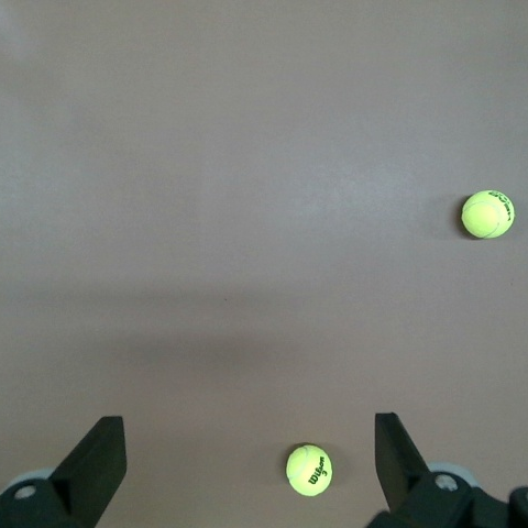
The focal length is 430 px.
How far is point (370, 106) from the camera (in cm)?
61.7
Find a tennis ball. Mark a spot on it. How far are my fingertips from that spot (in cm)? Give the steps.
Where the fingertips would meet: pixel (250, 420), depth ≈ 16.4 cm
Tennis ball: pixel (487, 211), depth ≈ 57.0 cm
Ahead = object depth - fingertip depth = 57.0 - 16.4 = 40.6 cm
Right of the fingertips ≈ 29.3 cm
Down from the fingertips ≈ -13.3 cm
Distance = √(ahead² + right² + down²) = √(40.6² + 29.3² + (-13.3)²) = 51.8 cm
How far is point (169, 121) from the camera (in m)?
0.628
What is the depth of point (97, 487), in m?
0.128
